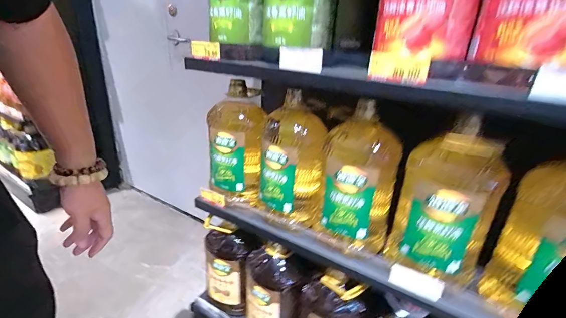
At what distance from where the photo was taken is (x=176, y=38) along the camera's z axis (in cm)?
130.5

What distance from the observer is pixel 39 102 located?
1.252 feet

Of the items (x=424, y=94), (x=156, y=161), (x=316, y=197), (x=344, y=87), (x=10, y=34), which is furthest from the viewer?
(x=156, y=161)

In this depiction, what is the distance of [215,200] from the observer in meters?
0.842

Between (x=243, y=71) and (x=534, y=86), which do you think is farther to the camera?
(x=243, y=71)

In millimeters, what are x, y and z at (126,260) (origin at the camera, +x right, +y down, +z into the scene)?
(-723, 468, 1357)

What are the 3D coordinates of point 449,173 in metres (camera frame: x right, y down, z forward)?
(0.299, 0.026, 0.527)

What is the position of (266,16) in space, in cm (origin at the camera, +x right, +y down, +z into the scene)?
(-3.4, -29.3, 60.4)

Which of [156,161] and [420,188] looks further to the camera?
[156,161]

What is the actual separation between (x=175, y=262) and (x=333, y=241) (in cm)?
95.1

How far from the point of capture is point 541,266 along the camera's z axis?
48.0cm

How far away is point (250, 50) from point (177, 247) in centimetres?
111.9

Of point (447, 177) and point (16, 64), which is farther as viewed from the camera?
point (447, 177)

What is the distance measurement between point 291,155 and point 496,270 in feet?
1.610

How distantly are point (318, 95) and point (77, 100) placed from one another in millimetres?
424

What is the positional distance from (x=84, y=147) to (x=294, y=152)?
0.396m

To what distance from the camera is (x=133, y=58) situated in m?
1.823

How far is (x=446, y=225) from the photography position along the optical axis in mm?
536

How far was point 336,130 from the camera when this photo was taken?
661 mm

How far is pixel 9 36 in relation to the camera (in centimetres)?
34.2

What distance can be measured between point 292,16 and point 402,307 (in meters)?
0.649

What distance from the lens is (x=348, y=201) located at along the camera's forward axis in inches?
24.62

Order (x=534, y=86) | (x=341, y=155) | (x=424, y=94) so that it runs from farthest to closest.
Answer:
(x=341, y=155), (x=424, y=94), (x=534, y=86)
